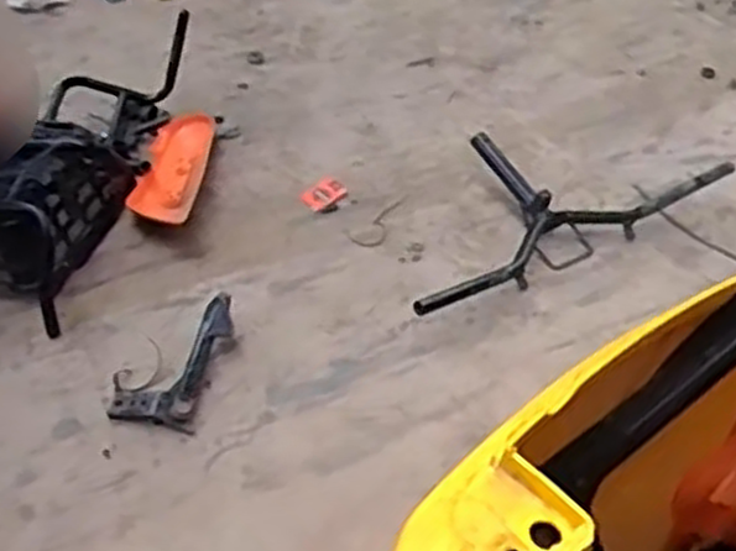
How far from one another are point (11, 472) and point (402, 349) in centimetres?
51.9

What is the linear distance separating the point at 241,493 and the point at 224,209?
0.555m

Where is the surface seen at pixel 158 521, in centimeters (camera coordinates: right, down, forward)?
(-24.1, 28.5, 106.7)

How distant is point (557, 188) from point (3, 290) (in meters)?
0.868

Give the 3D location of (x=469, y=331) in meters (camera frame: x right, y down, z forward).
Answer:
(0.142, 0.079, 1.307)

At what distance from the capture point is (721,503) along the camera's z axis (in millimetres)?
584

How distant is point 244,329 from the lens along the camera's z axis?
4.158 ft

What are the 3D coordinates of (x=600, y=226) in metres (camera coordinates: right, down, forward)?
(0.361, -0.076, 1.460)

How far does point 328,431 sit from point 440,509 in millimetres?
835

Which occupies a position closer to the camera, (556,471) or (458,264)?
(556,471)

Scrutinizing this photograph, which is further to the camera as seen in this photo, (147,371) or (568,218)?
(568,218)

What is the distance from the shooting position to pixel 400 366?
48.79 inches

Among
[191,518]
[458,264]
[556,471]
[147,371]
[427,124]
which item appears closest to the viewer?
[556,471]

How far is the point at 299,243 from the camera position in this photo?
1460mm

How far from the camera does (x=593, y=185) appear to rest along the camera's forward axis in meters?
1.544

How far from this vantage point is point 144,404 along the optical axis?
1.157 metres

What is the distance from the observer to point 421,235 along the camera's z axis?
1492 mm

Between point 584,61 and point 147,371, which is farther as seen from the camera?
point 584,61

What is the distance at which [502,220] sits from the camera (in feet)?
4.880

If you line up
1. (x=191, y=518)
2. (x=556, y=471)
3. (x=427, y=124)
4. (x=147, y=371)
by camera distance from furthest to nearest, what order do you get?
(x=427, y=124) > (x=147, y=371) > (x=191, y=518) > (x=556, y=471)

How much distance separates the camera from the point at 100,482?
110.2 cm

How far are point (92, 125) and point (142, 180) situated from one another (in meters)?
0.248

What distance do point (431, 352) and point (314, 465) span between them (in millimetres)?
246
